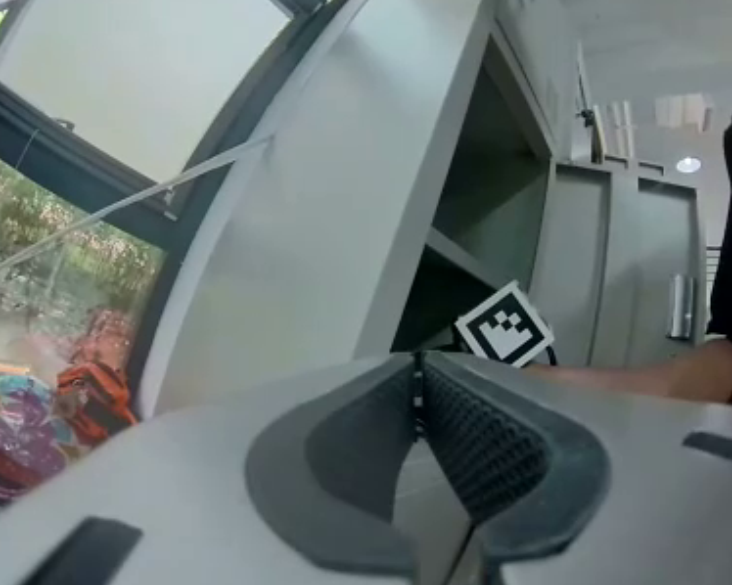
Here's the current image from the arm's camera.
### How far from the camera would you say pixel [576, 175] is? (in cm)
36.6 cm

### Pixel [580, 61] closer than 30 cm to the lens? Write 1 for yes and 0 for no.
0

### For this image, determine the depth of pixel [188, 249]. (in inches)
28.2 in

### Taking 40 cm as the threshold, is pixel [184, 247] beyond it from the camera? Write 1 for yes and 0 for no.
1

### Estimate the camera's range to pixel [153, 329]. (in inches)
27.9 in

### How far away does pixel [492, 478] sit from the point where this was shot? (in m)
0.082 m

